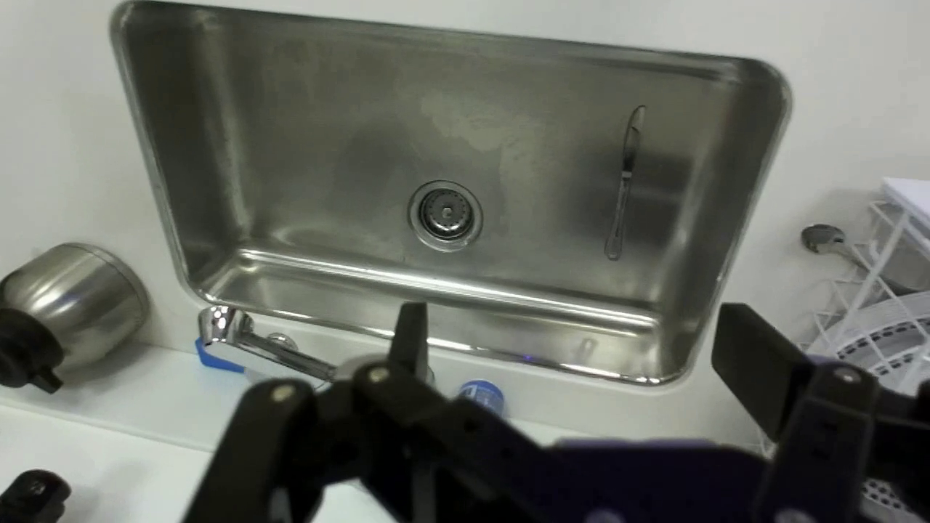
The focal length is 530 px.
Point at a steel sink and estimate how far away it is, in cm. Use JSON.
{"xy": [349, 137], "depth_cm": 75.2}
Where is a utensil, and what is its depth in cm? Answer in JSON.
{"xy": [823, 238], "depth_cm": 54.5}
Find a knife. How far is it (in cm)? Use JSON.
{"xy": [625, 181], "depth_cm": 69.9}
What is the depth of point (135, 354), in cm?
84.6
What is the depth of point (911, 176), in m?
0.520
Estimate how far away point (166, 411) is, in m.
0.761
